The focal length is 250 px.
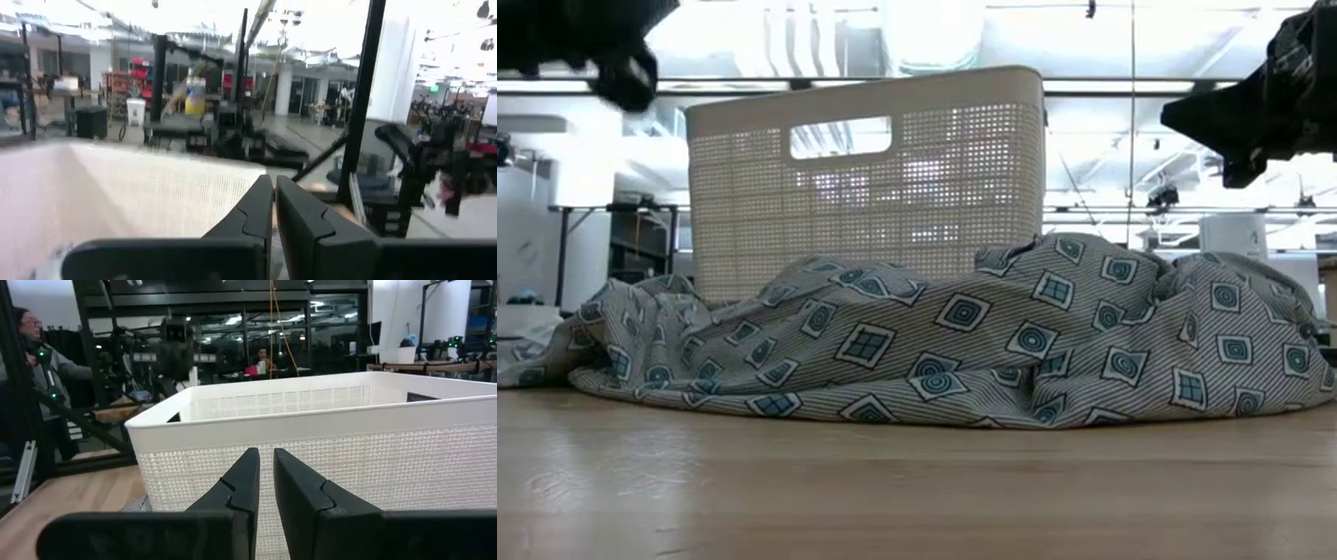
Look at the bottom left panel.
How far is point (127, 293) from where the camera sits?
378.3 centimetres

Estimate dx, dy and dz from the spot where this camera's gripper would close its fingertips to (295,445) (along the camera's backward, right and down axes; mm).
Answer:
(-101, 30, 3)

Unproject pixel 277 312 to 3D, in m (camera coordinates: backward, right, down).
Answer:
(-4.369, 0.527, -1.840)

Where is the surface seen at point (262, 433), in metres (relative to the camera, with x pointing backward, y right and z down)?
(-0.207, 0.013, 0.012)

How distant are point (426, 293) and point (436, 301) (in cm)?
21.4

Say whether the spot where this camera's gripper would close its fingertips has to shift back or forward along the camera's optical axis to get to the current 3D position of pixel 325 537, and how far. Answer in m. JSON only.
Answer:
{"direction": "back", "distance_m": 0.052}

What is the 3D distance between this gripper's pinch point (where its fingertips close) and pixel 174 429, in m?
0.120

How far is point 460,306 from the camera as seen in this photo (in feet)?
11.490

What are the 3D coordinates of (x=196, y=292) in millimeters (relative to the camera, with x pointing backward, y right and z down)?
(-4045, -809, -2032)

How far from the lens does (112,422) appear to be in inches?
62.62

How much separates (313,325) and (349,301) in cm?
81.7

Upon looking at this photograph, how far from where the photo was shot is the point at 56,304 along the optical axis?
2782 millimetres

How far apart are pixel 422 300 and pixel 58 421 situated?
4.929 m

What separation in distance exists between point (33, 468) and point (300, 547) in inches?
31.14

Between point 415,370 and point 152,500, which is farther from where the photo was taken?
point 415,370

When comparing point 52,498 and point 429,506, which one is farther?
point 52,498

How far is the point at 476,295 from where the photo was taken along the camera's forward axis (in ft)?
11.671

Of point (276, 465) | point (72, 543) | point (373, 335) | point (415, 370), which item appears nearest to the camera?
point (72, 543)

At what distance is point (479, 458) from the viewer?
21.4 centimetres

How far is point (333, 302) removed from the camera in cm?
447.5

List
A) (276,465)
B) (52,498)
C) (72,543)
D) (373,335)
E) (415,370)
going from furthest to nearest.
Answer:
(373,335) → (415,370) → (52,498) → (276,465) → (72,543)

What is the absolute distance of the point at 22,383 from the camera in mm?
584

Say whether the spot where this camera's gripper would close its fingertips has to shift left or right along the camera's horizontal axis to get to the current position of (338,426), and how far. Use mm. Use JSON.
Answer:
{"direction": "right", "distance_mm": 64}

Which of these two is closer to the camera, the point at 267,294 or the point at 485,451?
the point at 485,451

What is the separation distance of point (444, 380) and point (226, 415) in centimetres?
34.3

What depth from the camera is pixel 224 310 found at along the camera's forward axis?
4.208 meters

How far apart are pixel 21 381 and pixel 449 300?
190.78 inches
